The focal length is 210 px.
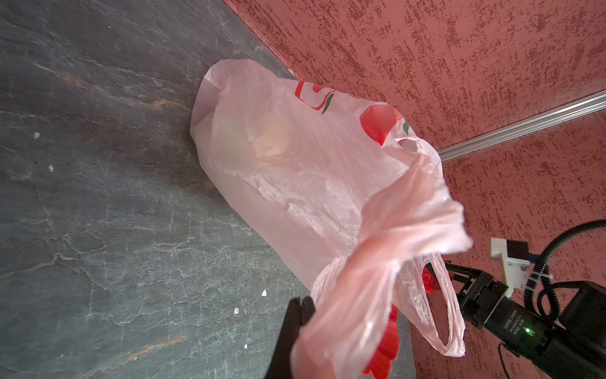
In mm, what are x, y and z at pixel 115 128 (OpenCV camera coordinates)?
(-203, -62, 234)

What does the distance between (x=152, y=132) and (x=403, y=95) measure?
2.049ft

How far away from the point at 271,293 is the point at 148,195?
211 mm

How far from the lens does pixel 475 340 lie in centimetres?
62.5

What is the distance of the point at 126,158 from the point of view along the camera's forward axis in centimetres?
23.3

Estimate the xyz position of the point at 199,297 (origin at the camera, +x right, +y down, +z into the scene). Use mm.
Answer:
(-119, 121, 253)

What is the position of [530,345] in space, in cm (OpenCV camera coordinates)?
(31.0, 19.8, 28.7)

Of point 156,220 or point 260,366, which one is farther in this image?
point 260,366

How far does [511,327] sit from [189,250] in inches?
17.67

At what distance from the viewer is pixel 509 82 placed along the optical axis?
0.569 metres

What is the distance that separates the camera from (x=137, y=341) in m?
0.203

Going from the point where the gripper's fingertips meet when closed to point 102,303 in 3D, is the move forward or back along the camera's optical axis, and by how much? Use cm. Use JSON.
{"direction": "forward", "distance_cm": 9.8}

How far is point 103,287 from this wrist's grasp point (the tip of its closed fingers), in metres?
0.209

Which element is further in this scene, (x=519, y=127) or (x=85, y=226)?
(x=519, y=127)

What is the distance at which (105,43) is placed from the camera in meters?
0.247

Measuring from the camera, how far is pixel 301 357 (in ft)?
0.210

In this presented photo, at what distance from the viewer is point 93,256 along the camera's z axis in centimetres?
19.5

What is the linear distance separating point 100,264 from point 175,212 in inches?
3.09

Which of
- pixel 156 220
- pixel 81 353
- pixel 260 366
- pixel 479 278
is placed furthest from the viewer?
pixel 479 278

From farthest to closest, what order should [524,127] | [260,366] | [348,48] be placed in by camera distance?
[524,127]
[348,48]
[260,366]

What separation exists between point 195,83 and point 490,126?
89.5cm

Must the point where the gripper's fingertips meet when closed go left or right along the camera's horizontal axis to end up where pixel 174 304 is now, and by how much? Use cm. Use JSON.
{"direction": "left", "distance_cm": 13.7}

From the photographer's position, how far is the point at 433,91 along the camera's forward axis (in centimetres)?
60.1

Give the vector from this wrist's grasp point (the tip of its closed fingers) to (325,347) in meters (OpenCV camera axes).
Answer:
(0.009, -0.003, -0.026)

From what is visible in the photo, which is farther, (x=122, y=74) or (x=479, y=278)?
(x=479, y=278)

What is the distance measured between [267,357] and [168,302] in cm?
15.7

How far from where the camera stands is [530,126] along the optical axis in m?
0.683
